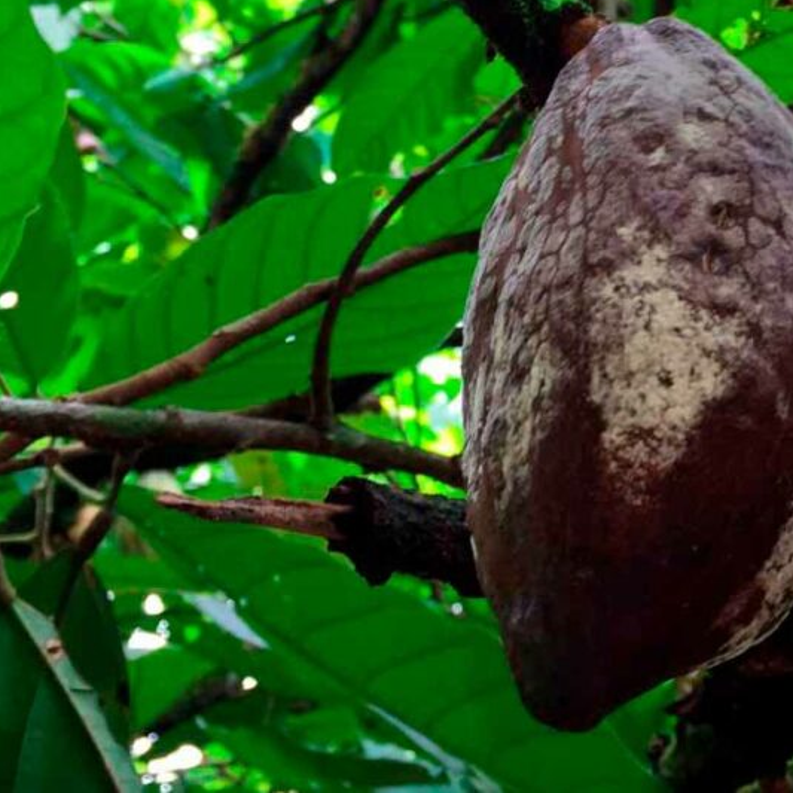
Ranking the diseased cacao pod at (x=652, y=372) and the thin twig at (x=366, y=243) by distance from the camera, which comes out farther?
The thin twig.
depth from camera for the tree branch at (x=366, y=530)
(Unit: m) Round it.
0.60 meters.
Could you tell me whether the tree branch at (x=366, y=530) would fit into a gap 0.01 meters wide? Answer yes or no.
No.
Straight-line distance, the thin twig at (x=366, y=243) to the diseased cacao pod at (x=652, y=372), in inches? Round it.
9 inches.
